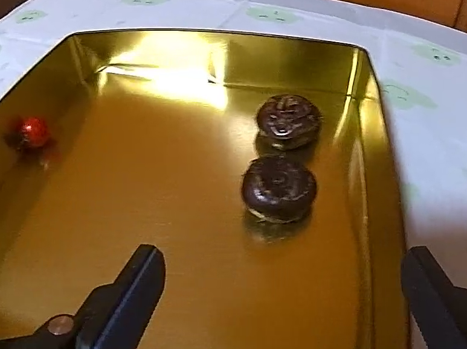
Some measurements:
| the dark brown round fruit located at (279, 189) - width | 1.7 inches |
| closer to viewer the gold tray vs the dark brown round fruit located at (279, 189) | The gold tray |
